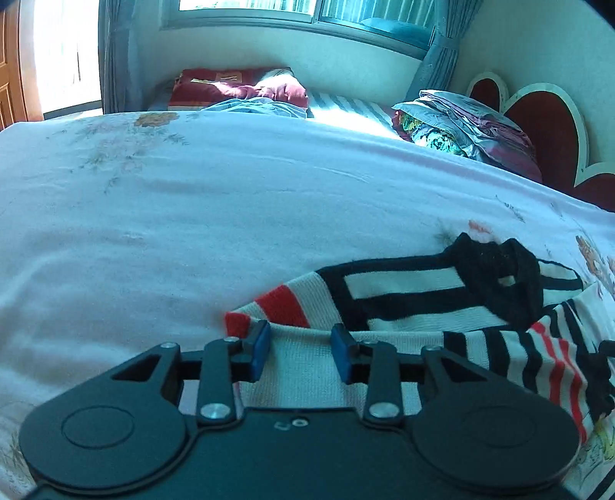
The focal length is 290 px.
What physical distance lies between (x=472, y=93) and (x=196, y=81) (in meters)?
1.800

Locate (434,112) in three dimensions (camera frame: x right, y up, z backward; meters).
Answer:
(0.619, 0.686, -1.095)

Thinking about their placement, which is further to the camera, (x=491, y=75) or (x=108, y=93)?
(x=491, y=75)

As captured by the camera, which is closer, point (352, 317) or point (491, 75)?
point (352, 317)

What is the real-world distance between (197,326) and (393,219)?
202mm

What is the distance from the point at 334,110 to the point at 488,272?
52.89 inches

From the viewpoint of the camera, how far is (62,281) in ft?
0.489

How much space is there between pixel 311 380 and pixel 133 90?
70.32 inches

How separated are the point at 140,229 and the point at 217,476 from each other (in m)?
0.201

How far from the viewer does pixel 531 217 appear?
1.188ft

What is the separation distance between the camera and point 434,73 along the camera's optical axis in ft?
4.661

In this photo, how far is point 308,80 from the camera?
1.499m

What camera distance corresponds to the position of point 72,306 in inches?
5.57

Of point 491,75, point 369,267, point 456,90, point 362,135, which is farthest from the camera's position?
point 456,90

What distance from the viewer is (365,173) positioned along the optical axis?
0.315m

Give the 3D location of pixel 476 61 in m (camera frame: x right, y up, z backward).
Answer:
(1.234, 1.401, -1.356)

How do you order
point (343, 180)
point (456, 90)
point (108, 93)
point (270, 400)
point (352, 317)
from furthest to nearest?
point (456, 90), point (108, 93), point (343, 180), point (352, 317), point (270, 400)

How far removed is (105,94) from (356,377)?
188.6cm

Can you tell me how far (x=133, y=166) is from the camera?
24.5 centimetres

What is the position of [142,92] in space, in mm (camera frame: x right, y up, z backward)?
(-956, 1013, -1305)

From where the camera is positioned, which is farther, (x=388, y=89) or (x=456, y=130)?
(x=388, y=89)

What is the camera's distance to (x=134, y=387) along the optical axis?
6.2 cm

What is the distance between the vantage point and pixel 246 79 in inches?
49.44
